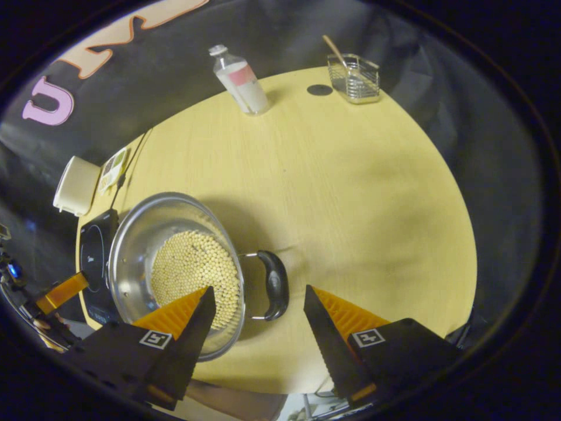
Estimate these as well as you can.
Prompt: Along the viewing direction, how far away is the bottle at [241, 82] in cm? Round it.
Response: roughly 24 cm

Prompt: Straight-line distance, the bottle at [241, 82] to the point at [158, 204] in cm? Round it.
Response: roughly 26 cm

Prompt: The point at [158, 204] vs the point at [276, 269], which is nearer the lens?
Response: the point at [276, 269]

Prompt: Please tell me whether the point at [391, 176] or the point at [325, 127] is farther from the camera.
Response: the point at [325, 127]

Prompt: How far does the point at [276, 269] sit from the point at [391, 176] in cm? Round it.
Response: roughly 22 cm

